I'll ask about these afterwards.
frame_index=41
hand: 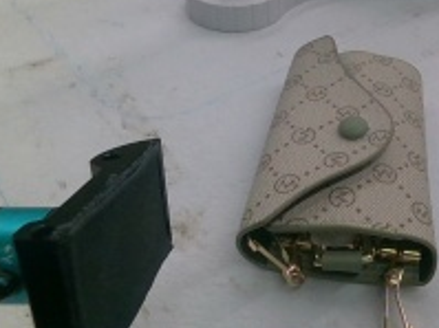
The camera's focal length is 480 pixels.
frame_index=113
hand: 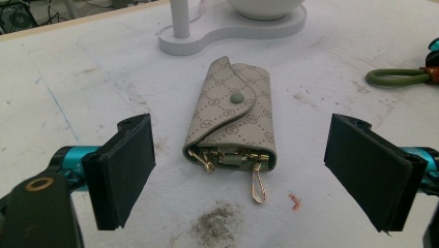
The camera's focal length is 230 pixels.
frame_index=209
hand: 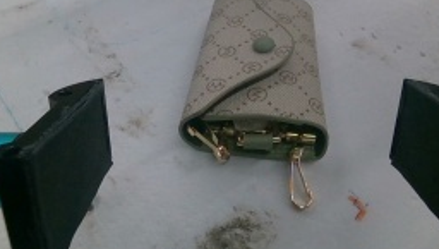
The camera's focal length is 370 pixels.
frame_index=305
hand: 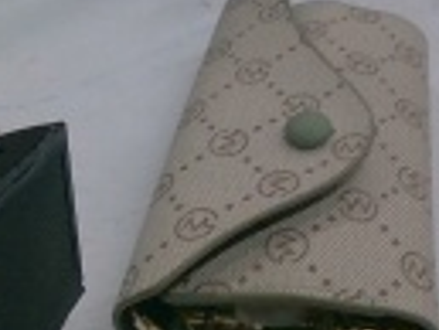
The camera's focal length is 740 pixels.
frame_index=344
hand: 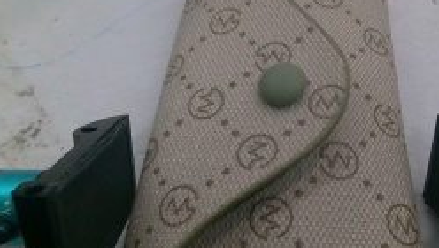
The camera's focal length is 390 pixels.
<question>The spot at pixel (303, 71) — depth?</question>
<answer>85 mm</answer>
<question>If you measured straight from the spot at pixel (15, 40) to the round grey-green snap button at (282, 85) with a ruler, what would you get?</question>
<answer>113 mm</answer>
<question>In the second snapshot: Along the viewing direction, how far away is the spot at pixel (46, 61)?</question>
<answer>253 mm</answer>
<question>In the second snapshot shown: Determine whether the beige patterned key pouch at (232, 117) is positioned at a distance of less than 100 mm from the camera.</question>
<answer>no</answer>
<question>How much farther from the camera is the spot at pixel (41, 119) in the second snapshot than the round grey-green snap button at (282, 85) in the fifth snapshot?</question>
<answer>109 mm</answer>
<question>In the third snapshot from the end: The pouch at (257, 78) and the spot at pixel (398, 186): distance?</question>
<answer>78 mm</answer>
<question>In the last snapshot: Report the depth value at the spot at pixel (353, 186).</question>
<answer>78 mm</answer>
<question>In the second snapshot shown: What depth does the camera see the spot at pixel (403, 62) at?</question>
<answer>284 mm</answer>
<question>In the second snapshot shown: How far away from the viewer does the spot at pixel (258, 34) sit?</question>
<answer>305 mm</answer>
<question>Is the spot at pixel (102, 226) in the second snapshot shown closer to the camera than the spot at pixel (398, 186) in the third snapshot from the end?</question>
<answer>yes</answer>
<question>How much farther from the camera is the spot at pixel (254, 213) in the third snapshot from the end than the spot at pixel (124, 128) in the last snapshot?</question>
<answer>63 mm</answer>
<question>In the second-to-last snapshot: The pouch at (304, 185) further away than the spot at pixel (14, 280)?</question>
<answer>yes</answer>
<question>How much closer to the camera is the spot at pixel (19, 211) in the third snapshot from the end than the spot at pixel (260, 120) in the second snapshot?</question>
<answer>97 mm</answer>
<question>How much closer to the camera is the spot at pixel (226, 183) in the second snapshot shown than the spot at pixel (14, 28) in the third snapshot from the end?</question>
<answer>74 mm</answer>
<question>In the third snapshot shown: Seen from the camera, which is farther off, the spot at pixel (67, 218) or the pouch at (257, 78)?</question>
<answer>the pouch at (257, 78)</answer>
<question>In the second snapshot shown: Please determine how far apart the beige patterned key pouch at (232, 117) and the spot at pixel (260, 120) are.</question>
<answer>23 mm</answer>
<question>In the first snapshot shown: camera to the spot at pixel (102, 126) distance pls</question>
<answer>226 mm</answer>
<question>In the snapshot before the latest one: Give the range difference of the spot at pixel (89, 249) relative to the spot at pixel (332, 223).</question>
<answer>31 mm</answer>
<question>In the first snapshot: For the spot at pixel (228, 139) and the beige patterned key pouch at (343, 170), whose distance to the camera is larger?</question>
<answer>the spot at pixel (228, 139)</answer>
